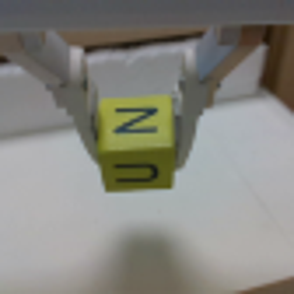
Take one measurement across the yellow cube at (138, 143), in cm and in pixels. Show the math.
Physical size ≈ 3.5 cm
Edge pixels: (99, 143), (173, 143)
Size in pixels = 173 - 99 = 74 px
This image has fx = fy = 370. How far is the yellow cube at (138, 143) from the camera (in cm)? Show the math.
Distance from the camera = focal length * physical size / size in pixels = 370 * 3.5 / 74 = 17.5 cm
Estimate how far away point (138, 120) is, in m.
0.179
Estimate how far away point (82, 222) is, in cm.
24.2
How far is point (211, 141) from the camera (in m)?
0.305
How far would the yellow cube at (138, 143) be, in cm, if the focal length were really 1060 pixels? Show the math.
Distance from the camera = focal length * physical size / size in pixels = 1060 * 3.5 / 74 = 50.1 cm
